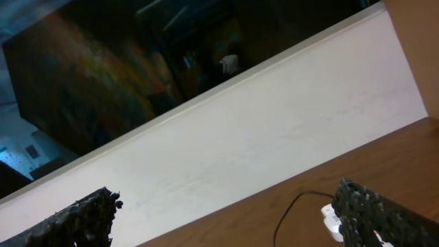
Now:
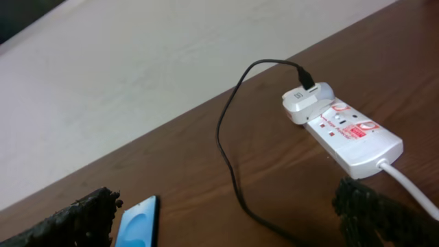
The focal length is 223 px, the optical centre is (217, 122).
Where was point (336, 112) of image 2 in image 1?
hidden
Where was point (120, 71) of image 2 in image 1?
[187, 168]
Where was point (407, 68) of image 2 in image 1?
[418, 197]
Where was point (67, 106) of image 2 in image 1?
[142, 191]
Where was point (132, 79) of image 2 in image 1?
[196, 174]
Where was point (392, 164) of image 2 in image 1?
out of view
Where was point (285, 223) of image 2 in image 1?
out of view
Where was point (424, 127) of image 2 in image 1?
out of view
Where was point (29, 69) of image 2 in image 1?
[122, 164]
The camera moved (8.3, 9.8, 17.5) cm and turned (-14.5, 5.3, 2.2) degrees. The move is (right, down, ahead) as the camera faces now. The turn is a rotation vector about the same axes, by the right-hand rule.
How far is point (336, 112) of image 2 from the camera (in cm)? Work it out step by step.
Match in image 1: hidden, so can't triangulate
Estimated depth ≈ 30.4 cm
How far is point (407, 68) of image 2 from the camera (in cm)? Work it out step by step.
Match in image 1: (418, 197)
Lens distortion: small
With the camera's turn undone = (418, 197) rotated by (14.5, -5.3, -2.2) degrees = (377, 128)
Disparity in y = 128 - 68 = 60 px
Pixels from centre = 128 - 122 = 6 px
Depth = (focal length × move down - pixels from centre × move ahead) / disparity = (223 × 9.8 - 6 × 17.5) / 60 = (2185.4 - 105) / 60 = 2080.4 / 60 = 34.7 cm
